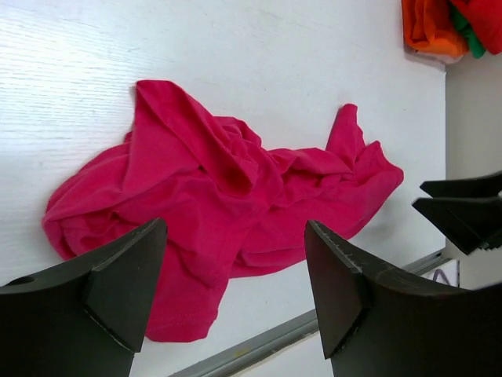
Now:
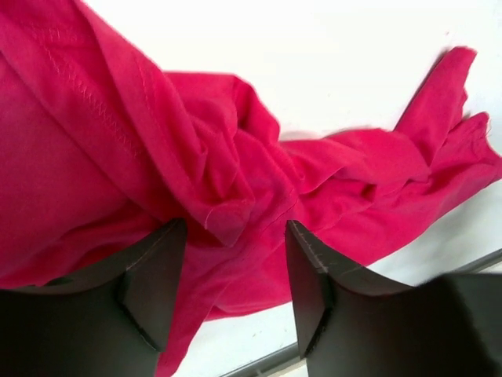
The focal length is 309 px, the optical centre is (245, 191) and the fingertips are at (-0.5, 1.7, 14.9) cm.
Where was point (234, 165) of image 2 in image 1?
[245, 150]
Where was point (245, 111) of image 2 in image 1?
[243, 132]
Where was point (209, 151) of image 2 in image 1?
[234, 141]
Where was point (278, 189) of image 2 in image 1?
[267, 167]
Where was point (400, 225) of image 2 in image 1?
[345, 209]
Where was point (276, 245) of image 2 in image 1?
[270, 204]
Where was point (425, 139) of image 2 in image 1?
[344, 154]
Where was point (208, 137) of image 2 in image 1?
[232, 136]
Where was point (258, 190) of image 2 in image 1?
[258, 164]
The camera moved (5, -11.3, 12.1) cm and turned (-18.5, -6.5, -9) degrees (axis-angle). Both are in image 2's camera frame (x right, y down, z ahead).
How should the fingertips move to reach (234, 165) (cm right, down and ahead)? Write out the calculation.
In image 1: (245, 150)
Lens distortion: small
Without the rotation = (245, 150) rotated by (18.5, 6.5, 9) degrees = (298, 43)
Shift in y = 43 - 165 = -122 px
Pixels from centre = 43 - 191 = -148 px
Depth = (focal length · move down - pixels from centre · move ahead) / shift = (309 · (-11.3) - (-148) · 12.1) / (-122) = (-3491.7 - (-1790.8)) / (-122) = -1700.9 / (-122) = 13.9 cm
Right of the camera = (x - centre x) · depth / focal length = (234 - 245) · 13.9 / 309 = -0.5 cm
Down from the camera = (y - centre y) · depth / focal length = (165 - 191) · 13.9 / 309 = -1.2 cm
From the fingertips = (right, down, depth) - fingertips = (-0.5, -1.2, 13.9) - (-0.5, 1.7, 14.9) = (0.0, -2.9, -1.0) cm
Between the fingers? no
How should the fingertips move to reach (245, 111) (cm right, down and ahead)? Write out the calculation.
In image 1: (243, 132)
Lens distortion: small
Without the rotation = (243, 132) rotated by (18.5, 6.5, 9) degrees = (299, 20)
Shift in y = 20 - 111 = -91 px
Pixels from centre = 20 - 191 = -171 px
Depth = (focal length · move down - pixels from centre · move ahead) / shift = (309 · (-11.3) - (-171) · 12.1) / (-91) = (-3491.7 - (-2069.1)) / (-91) = -1422.6 / (-91) = 15.6 cm
Right of the camera = (x - centre x) · depth / focal length = (245 - 245) · 15.6 / 309 = 0.0 cm
Down from the camera = (y - centre y) · depth / focal length = (111 - 191) · 15.6 / 309 = -4.0 cm
From the fingertips = (right, down, depth) - fingertips = (0.0, -4.0, 15.6) - (-0.5, 1.7, 14.9) = (0.5, -5.7, 0.7) cm
Between the fingers? no
